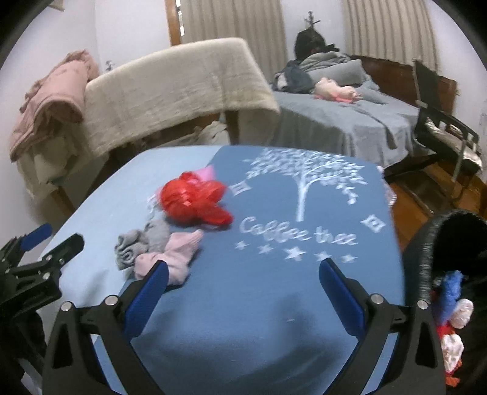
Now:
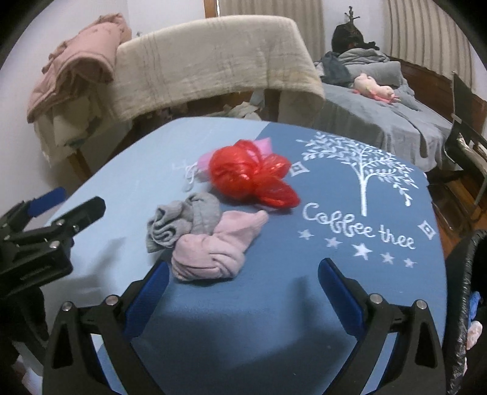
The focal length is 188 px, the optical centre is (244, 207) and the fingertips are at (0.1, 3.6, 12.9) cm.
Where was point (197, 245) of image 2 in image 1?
[149, 261]
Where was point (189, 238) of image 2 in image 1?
[143, 256]
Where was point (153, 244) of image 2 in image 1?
[120, 263]
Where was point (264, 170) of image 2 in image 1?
[201, 196]
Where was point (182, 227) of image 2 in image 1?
[138, 248]
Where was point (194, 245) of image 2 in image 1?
[147, 261]
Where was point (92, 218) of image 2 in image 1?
[74, 252]
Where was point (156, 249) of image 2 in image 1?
[125, 266]
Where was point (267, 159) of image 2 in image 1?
[203, 186]
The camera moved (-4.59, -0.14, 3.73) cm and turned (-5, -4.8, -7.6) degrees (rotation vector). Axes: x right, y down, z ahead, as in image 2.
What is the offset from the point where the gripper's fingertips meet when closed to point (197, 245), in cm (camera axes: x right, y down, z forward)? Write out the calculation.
Same point in image 1: (149, 261)
Lens distortion: too large to triangulate
Depth ≈ 11.7 cm
Right of the camera ≈ -3.0 cm
Down from the camera ≈ 2.5 cm
From the fingertips = (right, down, depth) − fingertips = (-3.0, 2.5, 11.7) − (0.1, 3.6, 12.9) = (-3.1, -1.1, -1.2) cm
Would the fingertips close on that exact spot? maybe
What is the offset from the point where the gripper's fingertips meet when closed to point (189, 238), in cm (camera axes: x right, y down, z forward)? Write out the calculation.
Same point in image 1: (143, 256)
Lens distortion: too large to triangulate
Depth ≈ 12.0 cm
Right of the camera ≈ -3.6 cm
Down from the camera ≈ 2.1 cm
From the fingertips = (right, down, depth) − fingertips = (-3.6, 2.1, 12.0) − (0.1, 3.6, 12.9) = (-3.7, -1.5, -0.9) cm
Would the fingertips close on that exact spot? maybe
